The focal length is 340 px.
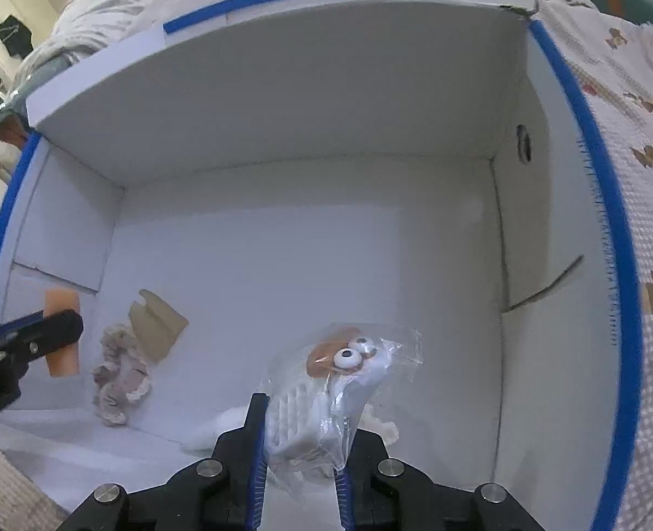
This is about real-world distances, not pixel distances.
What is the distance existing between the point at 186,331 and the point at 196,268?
4.7 centimetres

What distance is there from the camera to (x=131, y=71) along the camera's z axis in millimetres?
151

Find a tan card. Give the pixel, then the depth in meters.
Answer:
(156, 327), 0.209 meters

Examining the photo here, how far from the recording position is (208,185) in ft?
0.835

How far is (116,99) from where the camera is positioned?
0.559ft

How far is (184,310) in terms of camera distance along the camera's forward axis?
0.222 m

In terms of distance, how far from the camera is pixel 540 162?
132 millimetres

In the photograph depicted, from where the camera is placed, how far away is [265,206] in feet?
0.771

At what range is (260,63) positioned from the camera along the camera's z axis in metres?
0.157

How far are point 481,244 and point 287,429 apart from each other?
0.532 ft

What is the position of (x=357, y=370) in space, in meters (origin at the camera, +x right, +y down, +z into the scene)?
(0.010, 0.031, 0.097)

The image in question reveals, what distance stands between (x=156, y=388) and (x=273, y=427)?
160mm

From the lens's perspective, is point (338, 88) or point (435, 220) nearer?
point (338, 88)

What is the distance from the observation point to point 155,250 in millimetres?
248

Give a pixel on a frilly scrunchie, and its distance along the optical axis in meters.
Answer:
[120,379], 0.203 meters

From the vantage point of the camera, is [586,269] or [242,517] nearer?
[242,517]

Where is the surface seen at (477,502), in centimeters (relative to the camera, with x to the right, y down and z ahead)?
(3.7, 5.2, 5.7)

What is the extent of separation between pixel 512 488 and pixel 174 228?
0.939ft

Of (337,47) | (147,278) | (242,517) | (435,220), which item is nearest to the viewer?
(242,517)
